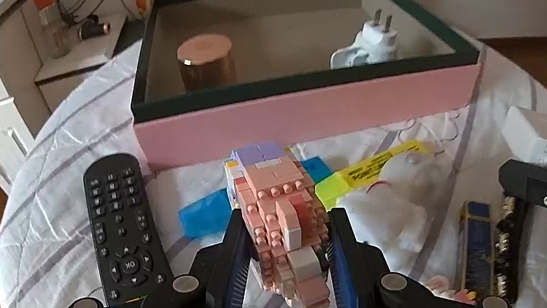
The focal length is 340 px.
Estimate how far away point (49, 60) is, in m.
0.953
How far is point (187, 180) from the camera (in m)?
0.228
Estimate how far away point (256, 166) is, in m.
0.106
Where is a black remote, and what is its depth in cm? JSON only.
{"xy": [132, 263], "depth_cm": 16.7}
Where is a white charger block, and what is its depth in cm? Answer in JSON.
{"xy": [536, 138], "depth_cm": 13.8}
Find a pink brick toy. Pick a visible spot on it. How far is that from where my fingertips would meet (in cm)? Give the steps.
Where the fingertips would meet: at (284, 220), depth ≈ 13.1 cm
Pink brick toy: at (267, 183), depth ≈ 9.9 cm
Forward = object depth - fingertip depth = 9.9 - 13.1 = -3.2 cm
Right of the fingertips ≈ -0.5 cm
Down from the fingertips ≈ -2.0 cm
Straight-line distance = √(forward² + right² + down²) = √((-3.2)² + (-0.5)² + (-2.0)²) = 3.8 cm
